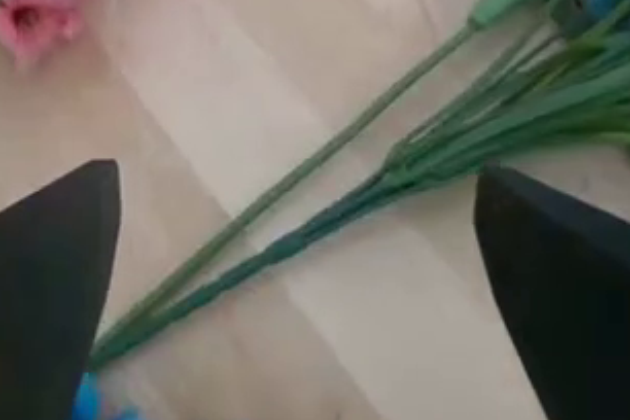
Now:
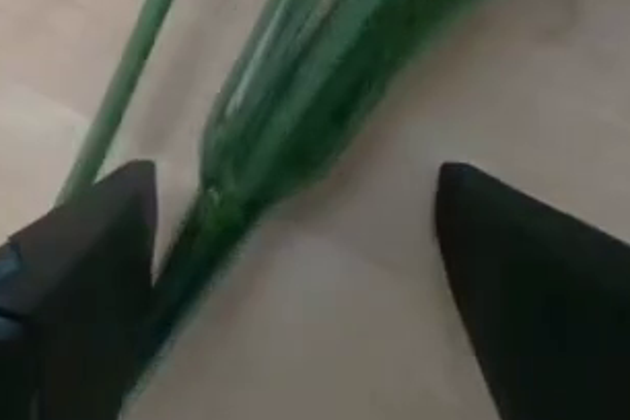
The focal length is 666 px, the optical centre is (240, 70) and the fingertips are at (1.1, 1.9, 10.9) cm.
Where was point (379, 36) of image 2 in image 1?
[492, 146]
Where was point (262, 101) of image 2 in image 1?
[425, 146]
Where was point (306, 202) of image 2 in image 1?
[422, 205]
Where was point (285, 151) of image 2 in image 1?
[427, 172]
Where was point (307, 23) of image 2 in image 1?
[460, 125]
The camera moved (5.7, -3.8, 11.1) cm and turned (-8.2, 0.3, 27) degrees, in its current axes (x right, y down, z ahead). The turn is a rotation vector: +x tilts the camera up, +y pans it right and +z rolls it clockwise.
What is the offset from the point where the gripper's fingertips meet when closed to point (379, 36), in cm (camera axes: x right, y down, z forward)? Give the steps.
Same point in image 1: (492, 146)
Lens distortion: small
With the camera's turn undone = (492, 146) rotated by (8.2, -0.3, -27) degrees = (475, -69)
Shift in y = -69 - 36 = -105 px
Pixels from centre = -69 - 70 = -139 px
Depth = (focal length × move down - pixels from centre × move ahead) / shift = (666 × (-3.8) - (-139) × 11.1) / (-105) = (-2530.8 - (-1542.9)) / (-105) = -987.9 / (-105) = 9.4 cm
Right of the camera = (x - centre x) × depth / focal length = (379 - 240) × 9.4 / 666 = 2.0 cm
Down from the camera = (y - centre y) × depth / focal length = (36 - 70) × 9.4 / 666 = -0.5 cm
Offset = (right, down, depth) - fingertips = (2.0, -0.5, 9.4) - (1.1, 1.9, 10.9) = (0.9, -2.4, -1.5) cm
Is that point where the fingertips would close? no
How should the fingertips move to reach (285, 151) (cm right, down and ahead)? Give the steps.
Same point in image 1: (427, 172)
Lens distortion: small
With the camera's turn undone = (427, 172) rotated by (8.2, -0.3, -27) degrees = (427, -15)
Shift in y = -15 - 151 = -166 px
Pixels from centre = -15 - 70 = -85 px
Depth = (focal length × move down - pixels from centre × move ahead) / shift = (666 × (-3.8) - (-85) × 11.1) / (-166) = (-2530.8 - (-943.5)) / (-166) = -1587.3 / (-166) = 9.6 cm
Right of the camera = (x - centre x) × depth / focal length = (285 - 240) × 9.6 / 666 = 0.6 cm
Down from the camera = (y - centre y) × depth / focal length = (151 - 70) × 9.6 / 666 = 1.2 cm
Offset = (right, down, depth) - fingertips = (0.6, 1.2, 9.6) - (1.1, 1.9, 10.9) = (-0.5, -0.7, -1.3) cm
Is that point where the fingertips would close? maybe
